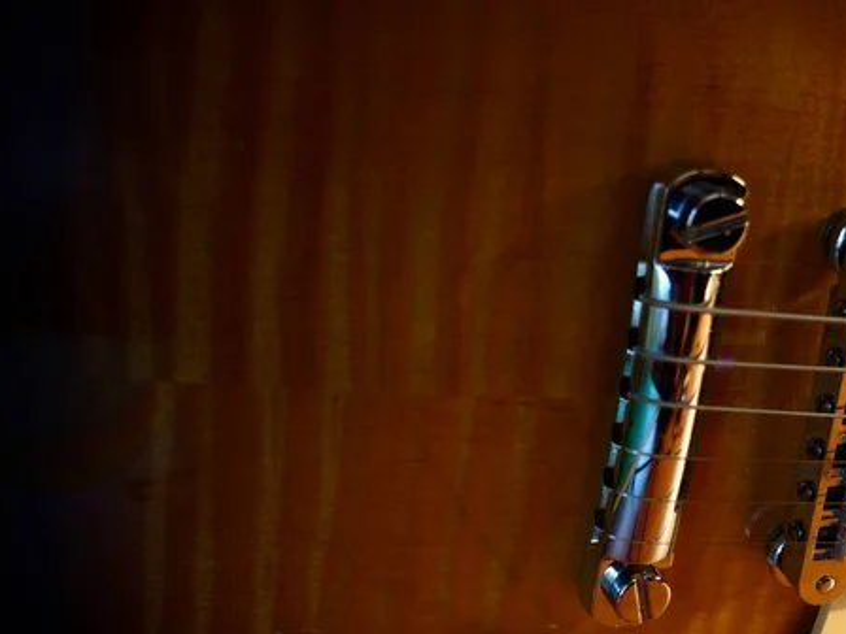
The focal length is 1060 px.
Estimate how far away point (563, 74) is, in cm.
20.0
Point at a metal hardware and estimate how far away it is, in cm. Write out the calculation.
Location: (658, 431)
Endpoints: (616, 623), (703, 170)
Span in pixels = sqrt((703 - 616)^2 + (623 - 170)^2) = 461 px
Real span ≈ 9.3 cm
Distance from the camera = focal length * real span / span in pixels = 1060 * 9.3 / 461 = 21.4 cm
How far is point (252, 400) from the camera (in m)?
0.205
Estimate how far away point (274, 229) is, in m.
0.197
